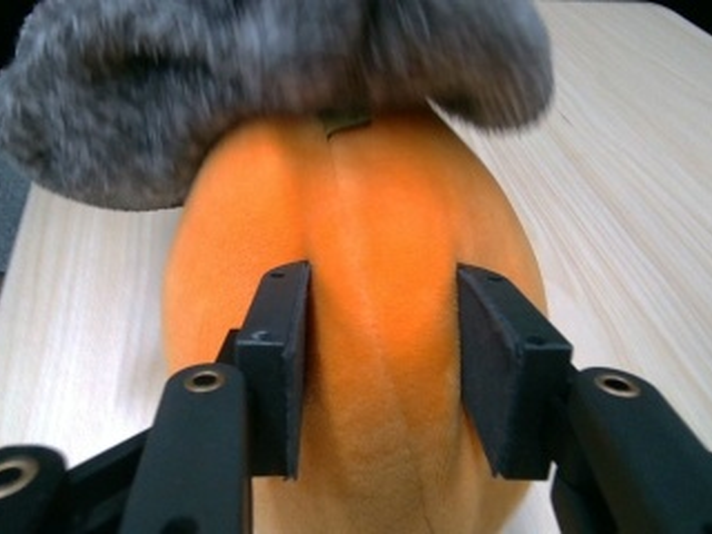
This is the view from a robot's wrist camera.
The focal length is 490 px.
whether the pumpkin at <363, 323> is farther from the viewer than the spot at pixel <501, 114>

no

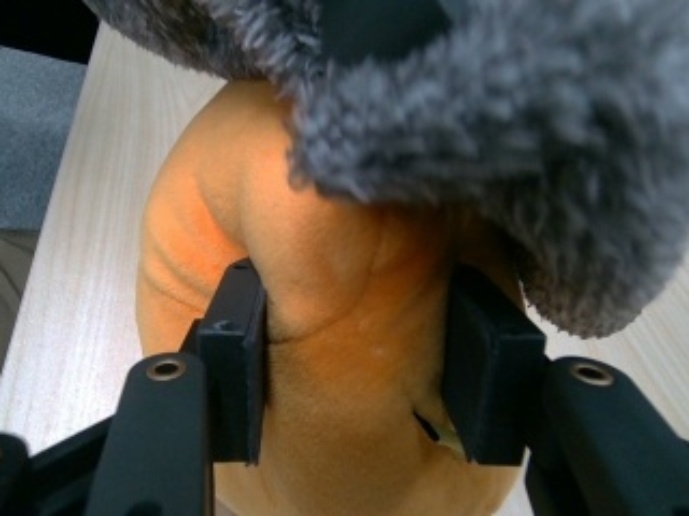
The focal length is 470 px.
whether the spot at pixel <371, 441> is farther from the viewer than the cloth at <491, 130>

yes

